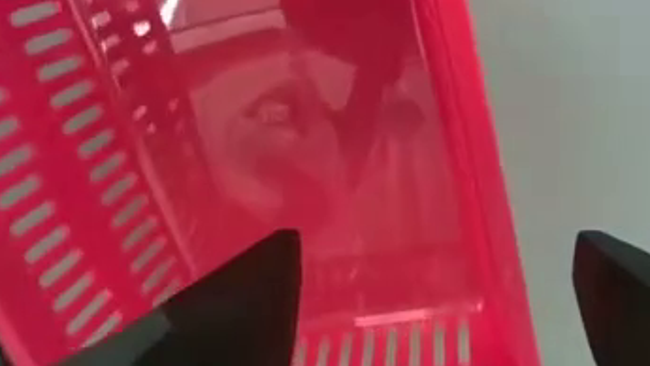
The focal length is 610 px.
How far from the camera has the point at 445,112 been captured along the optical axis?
0.16 metres

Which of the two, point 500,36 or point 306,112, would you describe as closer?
point 500,36

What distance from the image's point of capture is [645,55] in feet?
0.48

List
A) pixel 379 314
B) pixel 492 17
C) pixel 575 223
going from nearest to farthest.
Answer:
pixel 492 17 → pixel 575 223 → pixel 379 314

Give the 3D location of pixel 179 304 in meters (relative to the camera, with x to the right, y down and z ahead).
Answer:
(-0.017, 0.015, 0.077)

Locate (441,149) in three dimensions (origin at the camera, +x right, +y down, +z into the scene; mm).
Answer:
(33, -9, 168)

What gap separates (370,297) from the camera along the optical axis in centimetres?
20.0

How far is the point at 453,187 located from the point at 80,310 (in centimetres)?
10.4

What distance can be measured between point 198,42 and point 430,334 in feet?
0.37

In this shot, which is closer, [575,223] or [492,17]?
[492,17]

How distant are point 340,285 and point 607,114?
0.10 meters

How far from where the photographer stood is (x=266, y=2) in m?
0.16

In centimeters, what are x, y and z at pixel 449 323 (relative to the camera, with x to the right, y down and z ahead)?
(4.0, 4.5, 19.6)

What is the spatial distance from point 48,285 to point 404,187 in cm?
9.5

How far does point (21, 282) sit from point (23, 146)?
32 millimetres

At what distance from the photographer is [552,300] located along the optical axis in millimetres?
188

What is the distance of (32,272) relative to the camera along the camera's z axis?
0.495 feet

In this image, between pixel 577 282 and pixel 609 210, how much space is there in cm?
7.7

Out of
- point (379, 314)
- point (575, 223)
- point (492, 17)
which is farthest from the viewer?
point (379, 314)

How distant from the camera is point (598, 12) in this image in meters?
0.14

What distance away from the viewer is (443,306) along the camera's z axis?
19.6 centimetres

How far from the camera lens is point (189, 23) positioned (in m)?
0.17

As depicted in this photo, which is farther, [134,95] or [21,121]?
[134,95]
